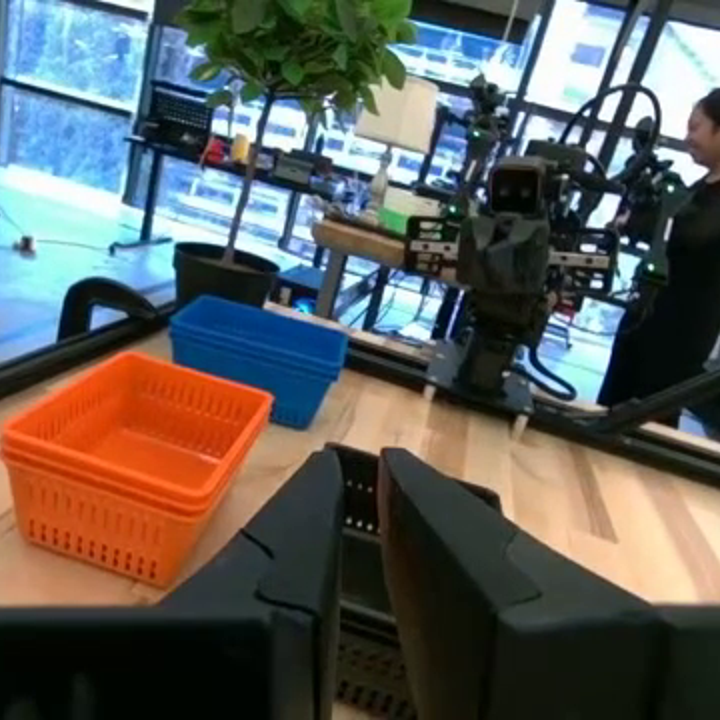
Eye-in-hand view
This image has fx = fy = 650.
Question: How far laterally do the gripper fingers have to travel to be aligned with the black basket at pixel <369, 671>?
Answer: Right: 0.8 in.

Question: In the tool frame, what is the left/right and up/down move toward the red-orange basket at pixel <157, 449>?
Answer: Left: 4.4 in, down: 6.1 in.

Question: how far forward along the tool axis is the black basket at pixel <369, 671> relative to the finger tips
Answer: 4.9 in.

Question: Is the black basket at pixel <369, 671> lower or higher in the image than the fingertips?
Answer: Lower.

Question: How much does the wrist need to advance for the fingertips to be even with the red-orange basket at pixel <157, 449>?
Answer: 12.3 in.

